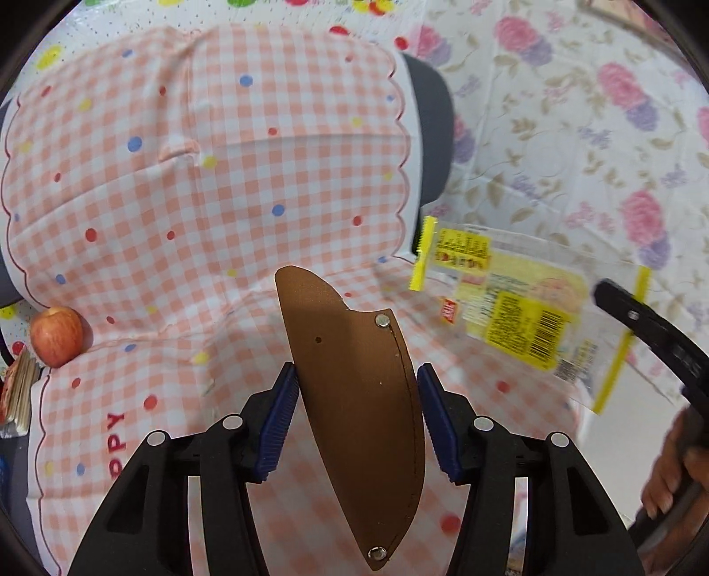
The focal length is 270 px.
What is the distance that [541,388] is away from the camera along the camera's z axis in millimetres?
233

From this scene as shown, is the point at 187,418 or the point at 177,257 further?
the point at 177,257

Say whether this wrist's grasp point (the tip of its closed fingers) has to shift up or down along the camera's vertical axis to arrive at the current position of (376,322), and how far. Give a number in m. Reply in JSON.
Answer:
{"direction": "up", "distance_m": 0.025}

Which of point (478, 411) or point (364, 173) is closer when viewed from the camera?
point (478, 411)

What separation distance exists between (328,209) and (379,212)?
0.082 metres

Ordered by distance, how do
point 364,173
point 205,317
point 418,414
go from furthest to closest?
point 364,173 > point 205,317 > point 418,414

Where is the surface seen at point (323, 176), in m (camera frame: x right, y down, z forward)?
(-0.040, -0.151, 0.304)

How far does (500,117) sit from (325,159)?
0.444m

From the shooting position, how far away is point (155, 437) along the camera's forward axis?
0.194ft

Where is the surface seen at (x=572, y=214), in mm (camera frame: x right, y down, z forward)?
(437, -178, 405)

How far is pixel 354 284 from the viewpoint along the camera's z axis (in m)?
0.362

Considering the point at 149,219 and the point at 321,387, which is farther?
the point at 149,219

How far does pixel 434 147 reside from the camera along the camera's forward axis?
0.364 metres

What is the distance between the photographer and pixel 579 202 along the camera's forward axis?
38.5 centimetres

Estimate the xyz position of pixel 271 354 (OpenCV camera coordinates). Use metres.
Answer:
(-0.076, 0.047, 0.232)

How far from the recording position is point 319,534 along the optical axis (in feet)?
0.381

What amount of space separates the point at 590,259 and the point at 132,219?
1.291 feet

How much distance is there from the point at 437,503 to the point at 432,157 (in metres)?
0.428

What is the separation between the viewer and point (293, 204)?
0.990ft

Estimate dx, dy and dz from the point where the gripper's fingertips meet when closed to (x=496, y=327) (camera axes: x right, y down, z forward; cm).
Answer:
(11.8, -1.3, 8.1)

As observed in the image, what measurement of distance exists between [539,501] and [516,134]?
0.630m

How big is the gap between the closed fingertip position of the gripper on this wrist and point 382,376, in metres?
0.021

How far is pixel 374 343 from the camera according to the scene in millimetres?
120

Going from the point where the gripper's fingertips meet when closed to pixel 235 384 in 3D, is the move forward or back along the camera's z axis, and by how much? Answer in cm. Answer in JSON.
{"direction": "forward", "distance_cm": 6.9}

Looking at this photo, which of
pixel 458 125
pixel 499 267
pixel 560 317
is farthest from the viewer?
pixel 458 125

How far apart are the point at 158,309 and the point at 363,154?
31.6cm

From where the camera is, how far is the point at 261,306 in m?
0.295
